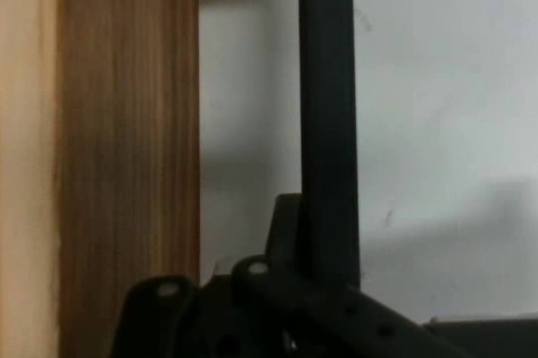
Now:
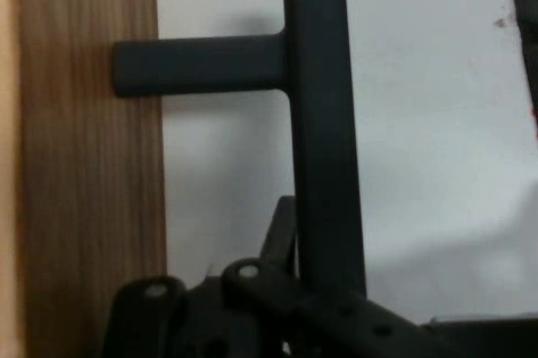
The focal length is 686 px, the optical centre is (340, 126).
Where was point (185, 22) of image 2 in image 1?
out of view
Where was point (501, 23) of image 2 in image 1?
out of view
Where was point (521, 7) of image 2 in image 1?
out of view
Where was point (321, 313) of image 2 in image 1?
on the gripper
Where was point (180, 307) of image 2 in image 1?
on the gripper
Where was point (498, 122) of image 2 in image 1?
out of view
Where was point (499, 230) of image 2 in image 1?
out of view
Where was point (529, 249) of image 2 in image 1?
out of view
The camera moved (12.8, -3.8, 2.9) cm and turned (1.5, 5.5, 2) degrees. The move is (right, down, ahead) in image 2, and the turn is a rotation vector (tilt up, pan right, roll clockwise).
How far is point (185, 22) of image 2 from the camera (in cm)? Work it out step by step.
Same point in image 1: out of view, so can't triangulate
Depth by eye: about 22.8 cm
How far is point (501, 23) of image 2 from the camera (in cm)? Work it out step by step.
Same point in image 1: out of view, so can't triangulate
Depth by eye: about 23.2 cm
